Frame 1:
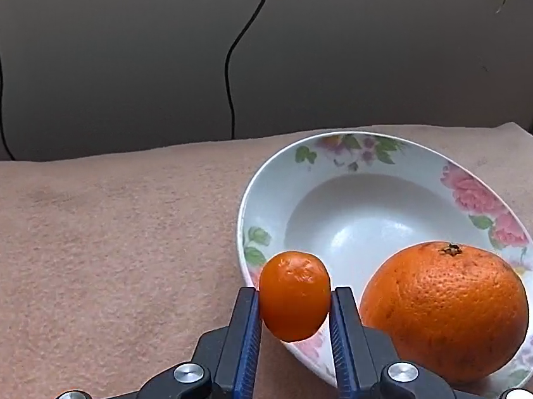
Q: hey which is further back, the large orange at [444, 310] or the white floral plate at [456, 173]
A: white floral plate
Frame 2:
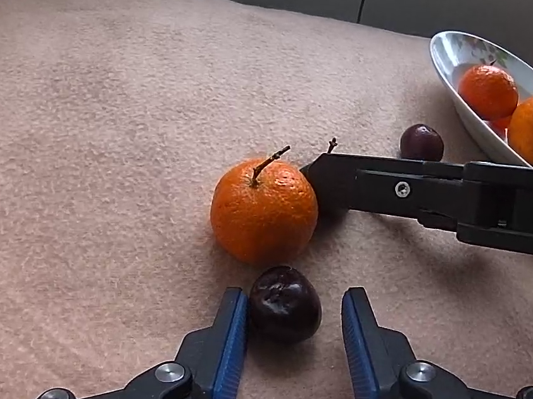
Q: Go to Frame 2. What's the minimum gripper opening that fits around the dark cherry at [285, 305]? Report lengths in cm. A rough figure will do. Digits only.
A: 2
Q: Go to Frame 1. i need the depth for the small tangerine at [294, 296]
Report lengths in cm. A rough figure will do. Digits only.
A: 11
